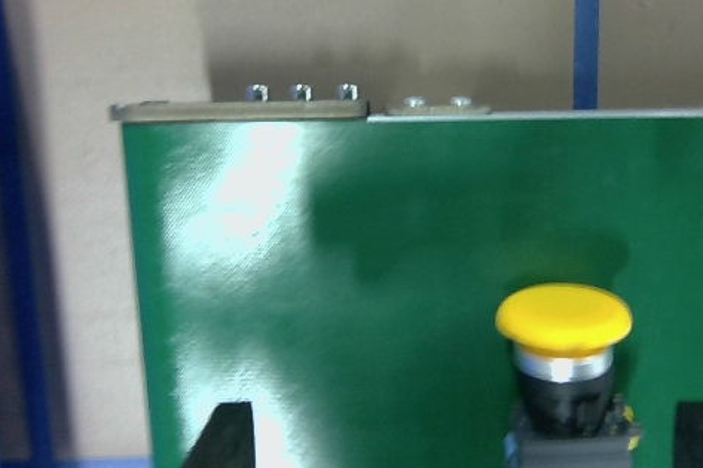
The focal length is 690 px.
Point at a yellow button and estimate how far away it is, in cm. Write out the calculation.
Location: (550, 318)
Edge pixels: (497, 320), (630, 320)
Size in pixels = 630 − 497 = 133 px
Actual size ≈ 4.3 cm
Depth = focal length × actual size ÷ size in pixels = 690 × 4.3 ÷ 133 = 22.3 cm
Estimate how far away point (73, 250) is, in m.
0.30
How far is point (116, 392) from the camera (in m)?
0.30
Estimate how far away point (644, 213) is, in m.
0.22
